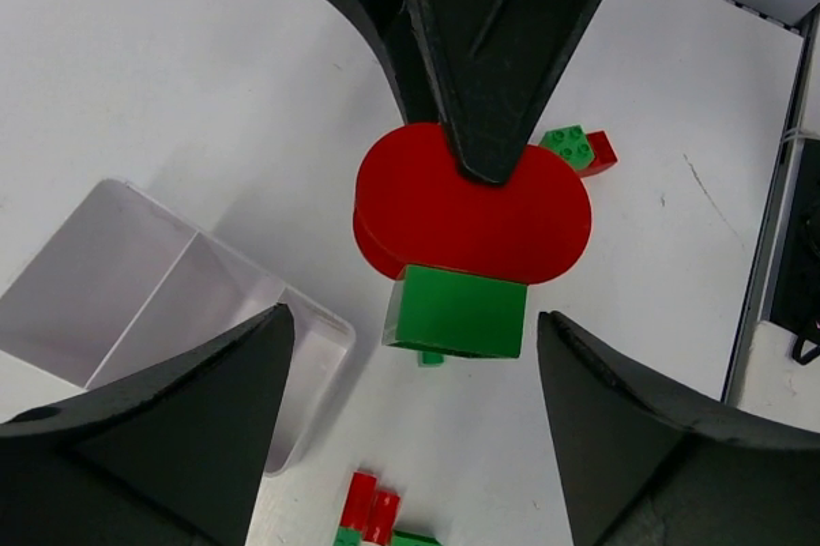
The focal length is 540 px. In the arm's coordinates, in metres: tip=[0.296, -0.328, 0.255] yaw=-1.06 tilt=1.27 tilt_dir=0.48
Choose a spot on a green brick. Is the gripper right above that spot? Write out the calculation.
Green brick: pixel (450, 313)
Going straight down, the gripper lands at: (412, 319)
Gap right in the image ≈ 0.007 m
Gap up in the image ≈ -0.003 m
Image right, in the arm's axes = (cos(yaw), sin(yaw)) = (cos(-1.06), sin(-1.06)) = (0.489, -0.872)
Image up, in the arm's axes = (-sin(yaw), cos(yaw)) = (0.872, 0.489)
Move = gap right · image right + gap up · image up = 0.007 · (0.489, -0.872) + (-0.003) · (0.872, 0.489) = (0.001, -0.008) m
Goal = tip + move = (0.296, -0.328) + (0.001, -0.008) = (0.297, -0.336) m
Length of the move = √(0.001² + (-0.008)²) = 0.008 m
Lined up (within 0.02 m)? 0.008 < 0.02, so yes
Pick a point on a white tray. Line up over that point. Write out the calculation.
White tray: pixel (128, 287)
Going straight down, the gripper lands at: (412, 319)
Gap right in the image ≈ -0.164 m
Gap up in the image ≈ 0.063 m
Image right, in the arm's axes = (cos(yaw), sin(yaw)) = (cos(-1.06), sin(-1.06)) = (0.489, -0.872)
Image up, in the arm's axes = (-sin(yaw), cos(yaw)) = (0.872, 0.489)
Move = gap right · image right + gap up · image up = -0.164 · (0.489, -0.872) + 0.063 · (0.872, 0.489) = (-0.025, 0.174) m
Goal = tip + move = (0.296, -0.328) + (-0.025, 0.174) = (0.271, -0.154) m
Length of the move = √((-0.025)² + 0.174²) = 0.176 m
Lined up already (within 0.02 m)? 0.176 ≥ 0.02, so no
